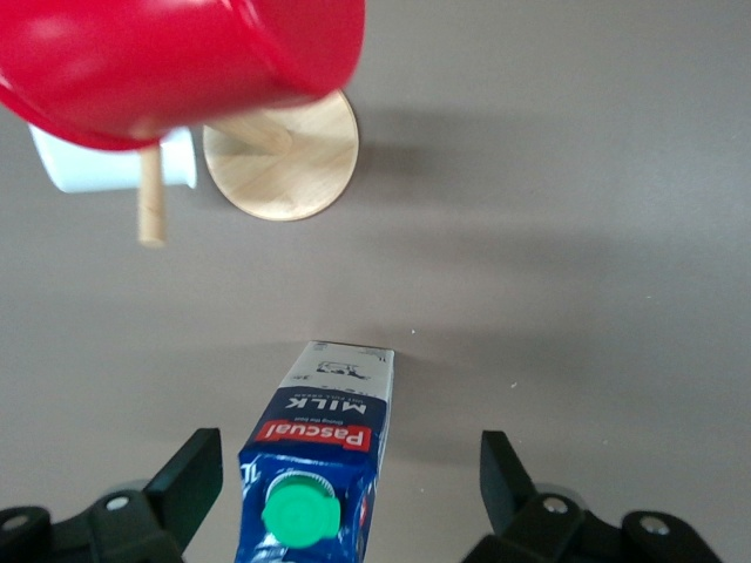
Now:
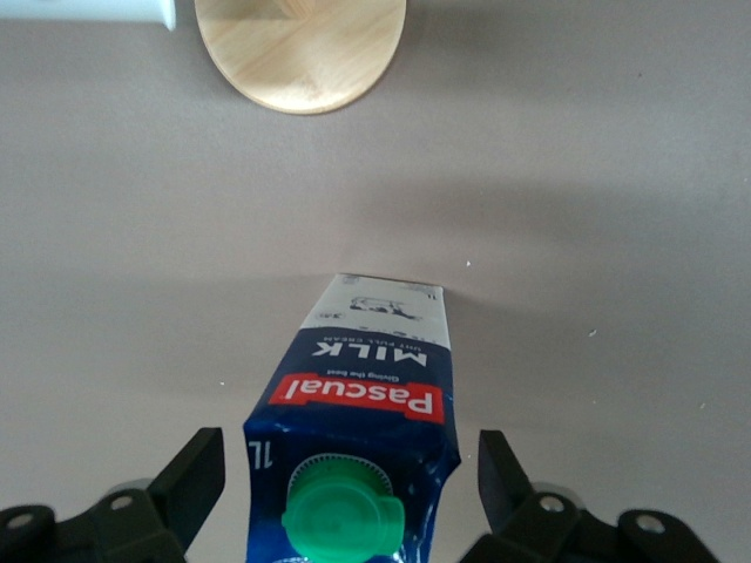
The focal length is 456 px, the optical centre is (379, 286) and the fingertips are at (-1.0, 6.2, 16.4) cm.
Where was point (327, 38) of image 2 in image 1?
[301, 168]
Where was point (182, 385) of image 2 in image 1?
[181, 432]
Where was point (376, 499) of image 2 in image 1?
[322, 500]
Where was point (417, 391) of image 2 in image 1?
[353, 430]
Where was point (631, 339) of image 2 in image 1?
[544, 389]
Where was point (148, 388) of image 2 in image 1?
[152, 436]
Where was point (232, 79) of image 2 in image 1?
[230, 196]
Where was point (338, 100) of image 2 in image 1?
[309, 211]
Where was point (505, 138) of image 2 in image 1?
[436, 237]
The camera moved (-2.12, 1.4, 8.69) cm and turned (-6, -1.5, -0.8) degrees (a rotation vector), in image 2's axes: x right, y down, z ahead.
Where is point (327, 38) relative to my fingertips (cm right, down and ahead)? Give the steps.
Match in image 1: (301, 168)
Lens distortion: small
Corrected for the turn = (301, 168) rotated by (6, 1.5, 0.8) degrees = (313, 115)
Disparity in y = 115 − 38 = 77 px
Pixels from centre = 115 − 286 = -171 px
Depth = (focal length × move down − pixels from centre × move ahead) / disparity = (456 × 1.4 − (-171) × 8.69) / 77 = (638.4 − (-1485.99)) / 77 = 2124.39 / 77 = 27.6 cm
Right of the camera = (x − centre x) × depth / focal length = (327 − 379) × 27.6 / 456 = -3.1 cm
Down from the camera = (y − centre y) × depth / focal length = (38 − 286) × 27.6 / 456 = -15.0 cm
Offset = (right, down, depth) − fingertips = (-3.1, -15.0, 27.6) − (-1.0, 6.2, 16.4) = (-2.1, -21.2, 11.2) cm
Between the fingers? no
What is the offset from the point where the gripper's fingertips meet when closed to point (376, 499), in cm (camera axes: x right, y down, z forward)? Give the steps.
Match in image 1: (322, 500)
Lens distortion: small
Corrected for the turn = (322, 500) rotated by (6, 1.5, 0.8) degrees = (334, 443)
Disparity in y = 443 − 499 = -56 px
Pixels from centre = 443 − 286 = 157 px
Depth = (focal length × move down − pixels from centre × move ahead) / disparity = (456 × 1.4 − 157 × 8.69) / (-56) = (638.4 − 1364.33) / (-56) = -725.93 / (-56) = 13.0 cm
Right of the camera = (x − centre x) × depth / focal length = (376 − 379) × 13.0 / 456 = -0.1 cm
Down from the camera = (y − centre y) × depth / focal length = (499 − 286) × 13.0 / 456 = 6.1 cm
Offset = (right, down, depth) − fingertips = (-0.1, 6.1, 13.0) − (-1.0, 6.2, 16.4) = (0.9, -0.1, -3.4) cm
Between the fingers? maybe
